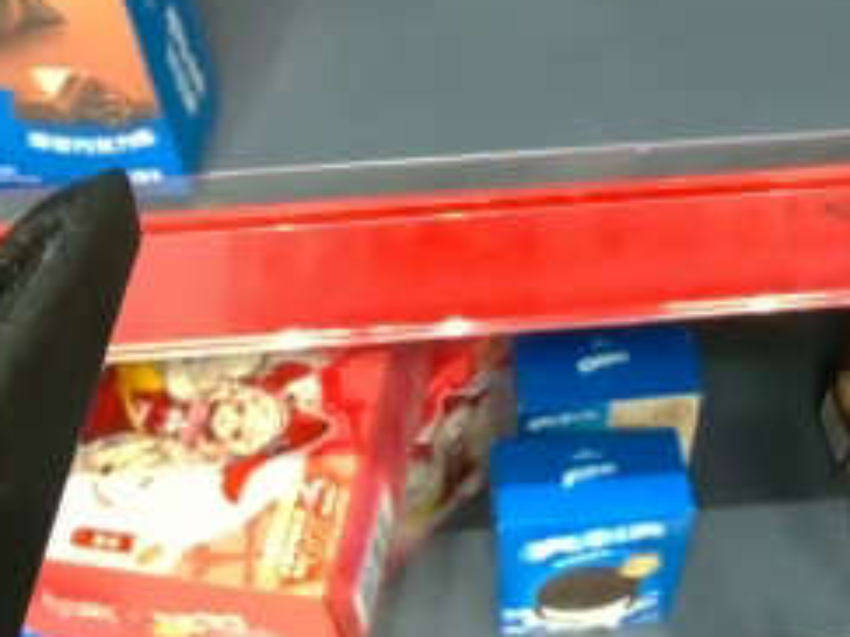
Is the blue biscuit box seen at column 596, row 488 too wide to be grasped by fingers that can open only to 0.07 m? True or false? Answer: True.
Horizontal centring check: should the blue biscuit box seen at column 596, row 488 move left or right, with the camera held still? Answer: left
